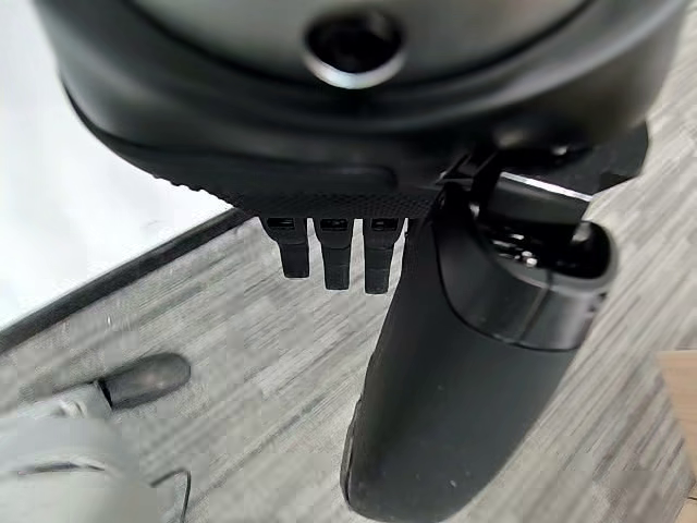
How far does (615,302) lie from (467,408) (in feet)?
3.336

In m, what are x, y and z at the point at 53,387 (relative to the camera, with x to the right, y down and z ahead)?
(-0.457, 0.166, 0.484)

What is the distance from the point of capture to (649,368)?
2.849 feet

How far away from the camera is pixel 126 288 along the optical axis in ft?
1.738

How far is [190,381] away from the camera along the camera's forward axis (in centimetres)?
53.7

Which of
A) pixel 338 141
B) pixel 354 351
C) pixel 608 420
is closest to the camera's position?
pixel 338 141

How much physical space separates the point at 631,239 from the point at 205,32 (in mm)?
1154

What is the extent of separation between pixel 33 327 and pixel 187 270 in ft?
0.710

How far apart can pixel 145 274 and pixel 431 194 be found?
0.595 metres

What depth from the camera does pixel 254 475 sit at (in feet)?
1.785

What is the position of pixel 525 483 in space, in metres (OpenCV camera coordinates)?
(0.332, 0.431, 0.683)

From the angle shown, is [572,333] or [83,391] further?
[83,391]

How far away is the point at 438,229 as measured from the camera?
0.197 feet

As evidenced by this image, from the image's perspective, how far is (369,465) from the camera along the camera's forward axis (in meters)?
0.080

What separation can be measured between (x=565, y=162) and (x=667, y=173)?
1.335 meters

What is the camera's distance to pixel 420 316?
65 millimetres

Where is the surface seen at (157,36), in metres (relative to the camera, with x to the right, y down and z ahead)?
(-0.026, -0.030, 0.042)

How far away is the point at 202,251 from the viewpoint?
0.572 m

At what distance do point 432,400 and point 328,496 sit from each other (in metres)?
0.625

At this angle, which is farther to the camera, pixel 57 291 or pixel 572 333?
pixel 57 291

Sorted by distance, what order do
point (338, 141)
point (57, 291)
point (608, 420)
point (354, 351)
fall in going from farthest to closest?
point (608, 420)
point (354, 351)
point (57, 291)
point (338, 141)

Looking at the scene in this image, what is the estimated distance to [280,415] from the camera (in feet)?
1.866

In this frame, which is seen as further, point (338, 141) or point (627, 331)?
point (627, 331)
